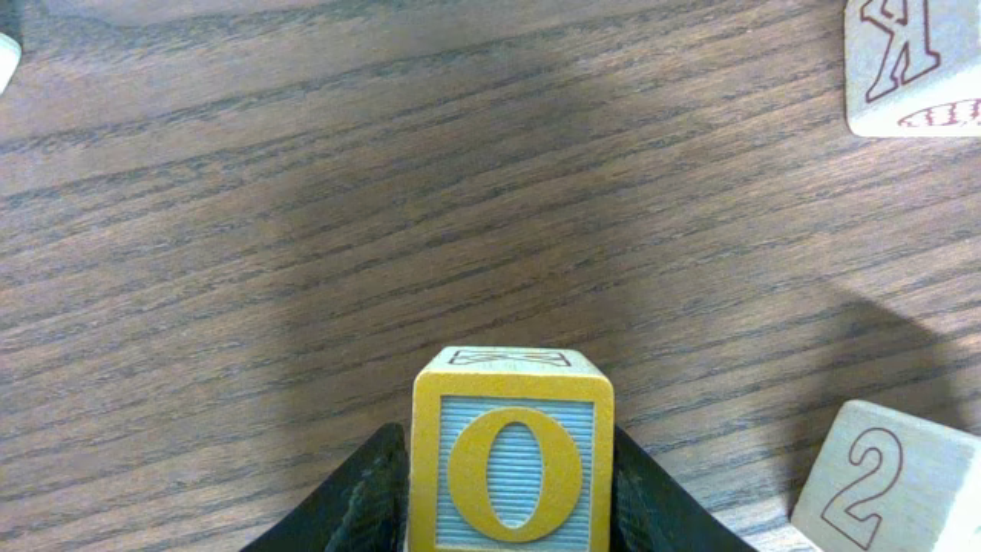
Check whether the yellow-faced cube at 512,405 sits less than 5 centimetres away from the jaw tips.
Yes
